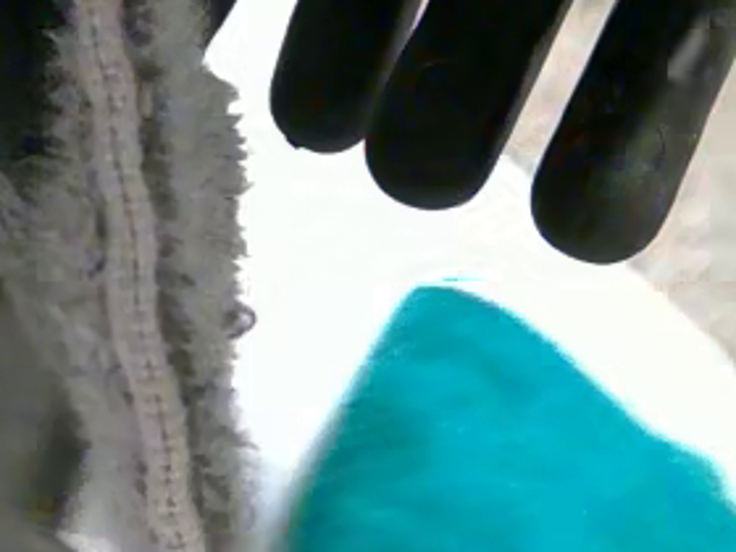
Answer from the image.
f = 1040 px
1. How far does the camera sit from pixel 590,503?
0.318 meters
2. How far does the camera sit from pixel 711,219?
0.645 meters
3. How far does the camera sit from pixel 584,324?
0.567 meters
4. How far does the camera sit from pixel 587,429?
0.365 meters
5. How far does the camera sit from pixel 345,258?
0.443 meters
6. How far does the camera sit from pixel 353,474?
0.272 meters
